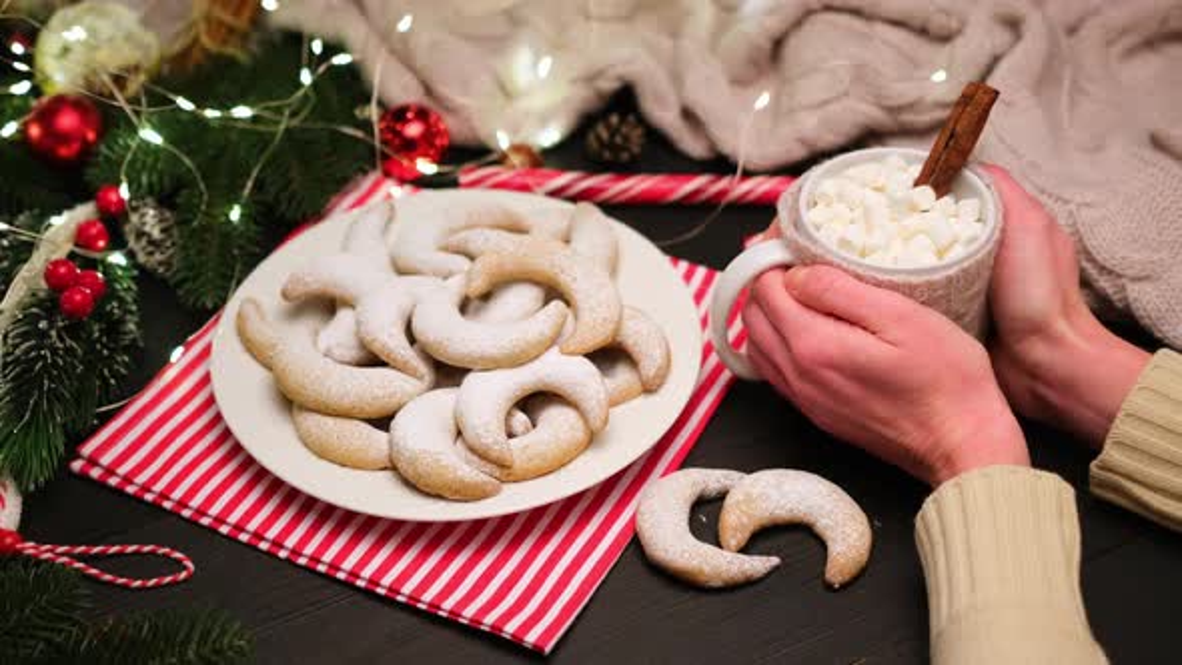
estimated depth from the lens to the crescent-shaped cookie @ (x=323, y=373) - 85.1 centimeters
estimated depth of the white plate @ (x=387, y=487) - 83.3 centimeters
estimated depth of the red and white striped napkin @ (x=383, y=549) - 84.7 centimeters
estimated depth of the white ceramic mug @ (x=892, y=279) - 79.9 centimeters
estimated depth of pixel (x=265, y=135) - 103.3 centimeters
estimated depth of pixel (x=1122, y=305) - 91.7 centimeters
